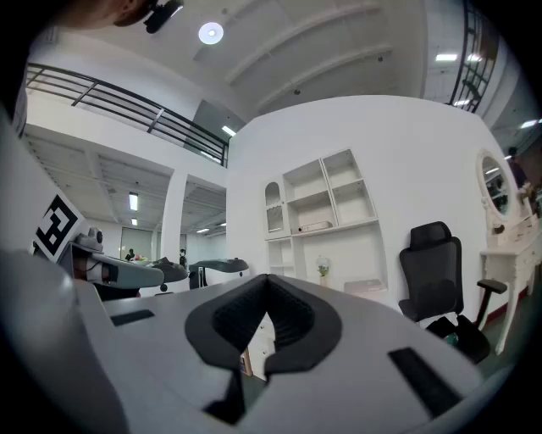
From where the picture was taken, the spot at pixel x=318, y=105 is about 1.48 m away.
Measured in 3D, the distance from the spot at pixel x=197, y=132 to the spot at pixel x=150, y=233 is 5.73 m.
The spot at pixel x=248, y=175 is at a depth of 2.03 m.
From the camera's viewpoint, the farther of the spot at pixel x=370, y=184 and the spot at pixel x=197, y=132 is the spot at pixel x=197, y=132.
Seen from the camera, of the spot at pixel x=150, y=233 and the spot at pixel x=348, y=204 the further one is the spot at pixel x=150, y=233.
